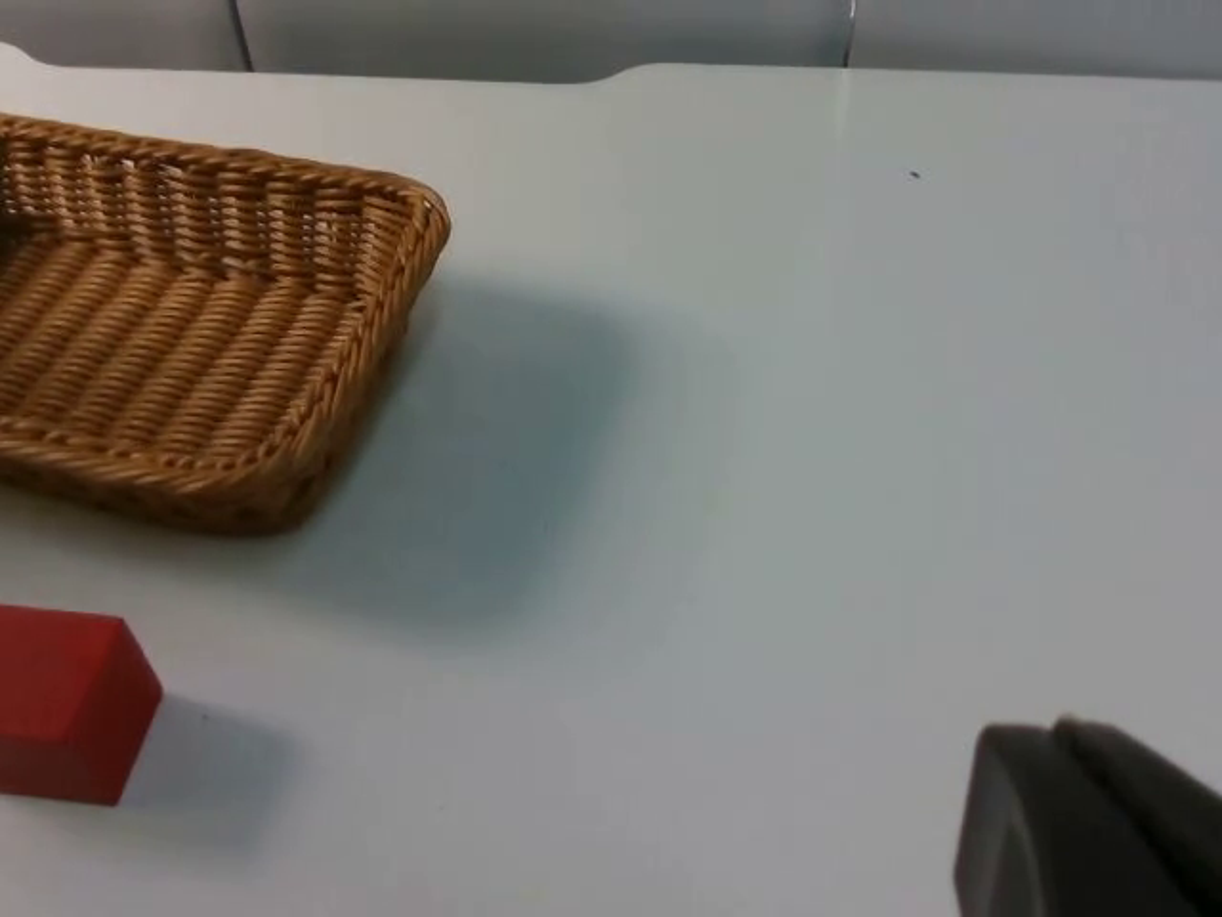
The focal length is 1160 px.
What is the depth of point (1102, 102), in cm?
72.5
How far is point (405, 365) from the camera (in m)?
0.570
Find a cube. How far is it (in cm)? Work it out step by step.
Pixel: (67, 698)
Endpoints: (66, 799), (85, 614)
Span in pixels = sqrt((85 - 66)**2 + (799 - 614)**2) = 186 px
Real span ~ 6.5 cm
Distance from the camera = focal length * real span / span in pixels = 1160 * 6.5 / 186 = 40.5 cm
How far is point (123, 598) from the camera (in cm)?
47.8
